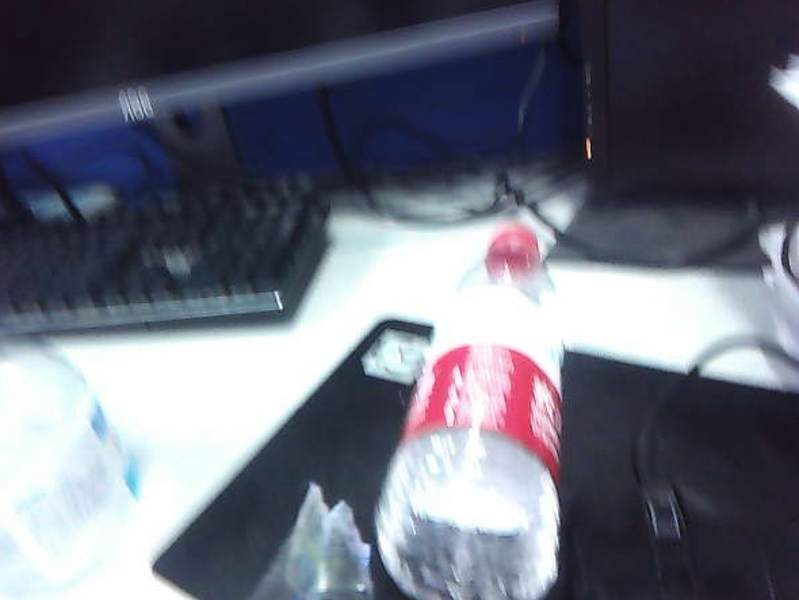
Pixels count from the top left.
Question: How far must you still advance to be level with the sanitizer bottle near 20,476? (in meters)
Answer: 0.114m from the fingertips.

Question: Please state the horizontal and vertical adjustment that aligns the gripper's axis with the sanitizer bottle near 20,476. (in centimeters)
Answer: It's 13.9cm left and 11.5cm down in the gripper's frame.

